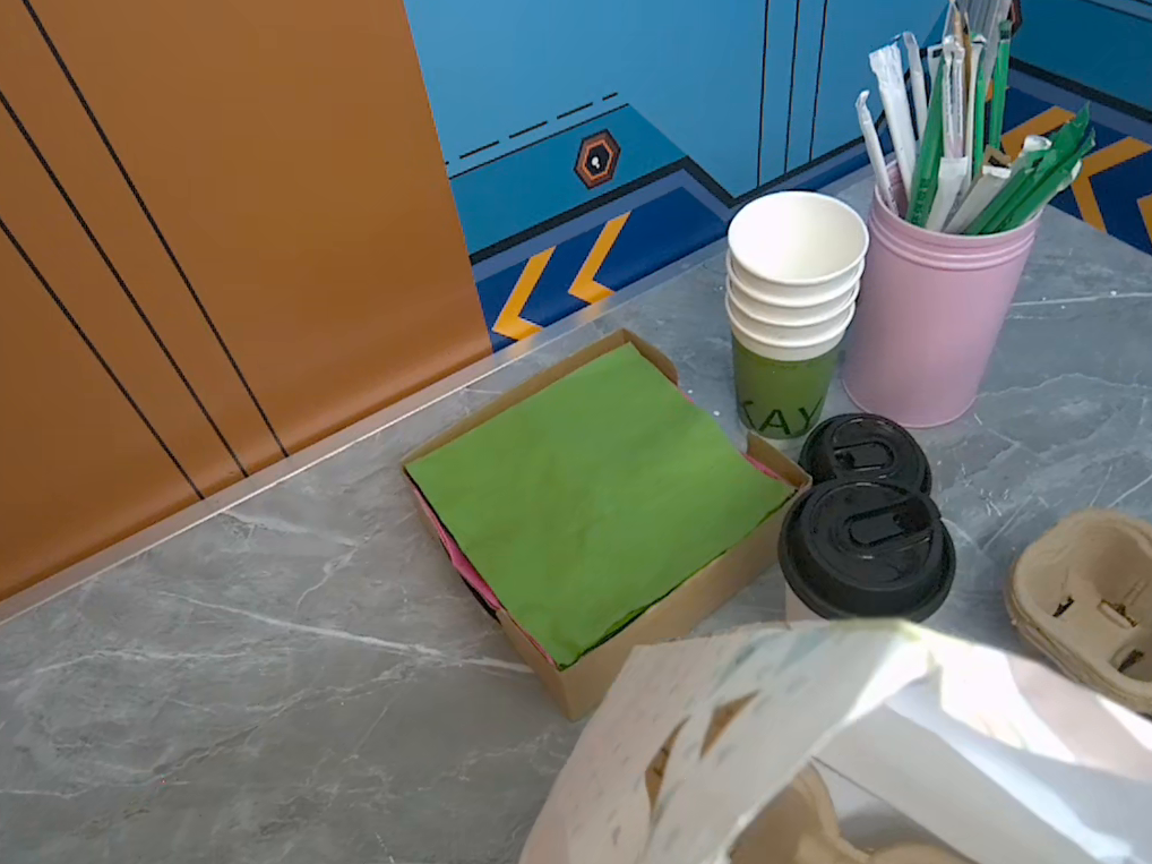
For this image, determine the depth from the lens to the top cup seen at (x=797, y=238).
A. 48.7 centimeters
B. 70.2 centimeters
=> A. 48.7 centimeters
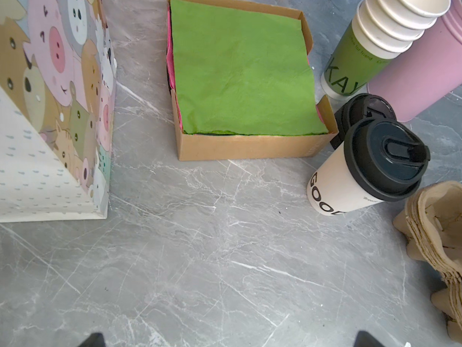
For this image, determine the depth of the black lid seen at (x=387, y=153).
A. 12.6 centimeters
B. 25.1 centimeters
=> B. 25.1 centimeters
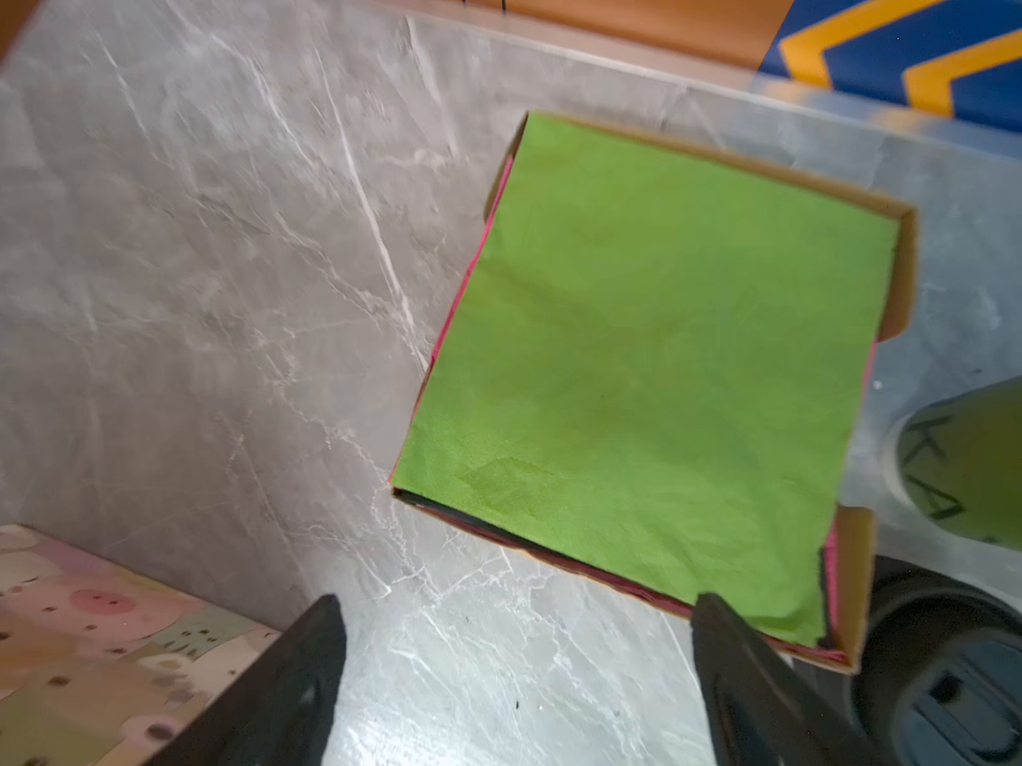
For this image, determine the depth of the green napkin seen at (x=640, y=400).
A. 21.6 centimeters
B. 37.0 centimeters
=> A. 21.6 centimeters
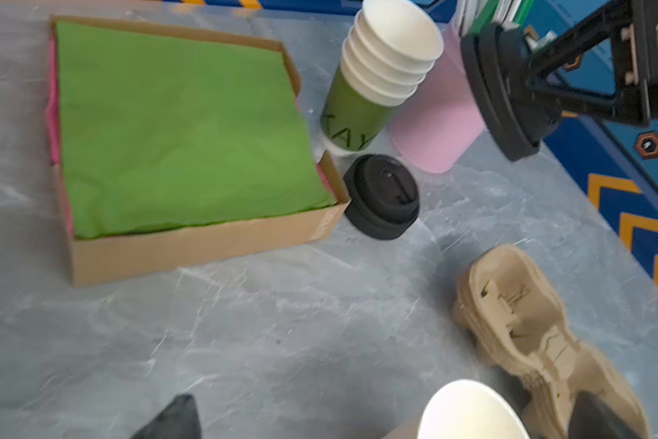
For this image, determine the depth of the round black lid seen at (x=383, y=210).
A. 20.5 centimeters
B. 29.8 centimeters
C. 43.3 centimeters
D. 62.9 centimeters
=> C. 43.3 centimeters
